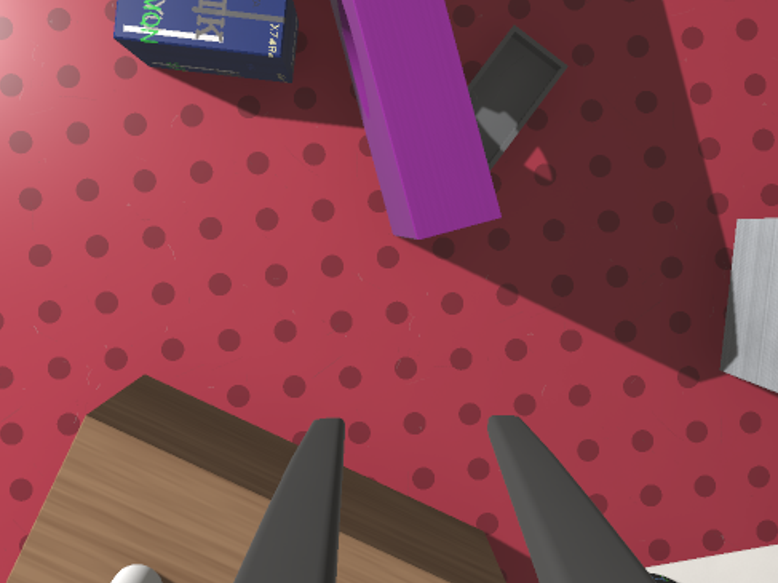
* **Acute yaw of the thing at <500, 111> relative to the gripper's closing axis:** 52°
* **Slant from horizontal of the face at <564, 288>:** 0°
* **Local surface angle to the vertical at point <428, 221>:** 90°
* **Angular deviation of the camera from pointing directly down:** 7°
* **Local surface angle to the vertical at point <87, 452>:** 90°
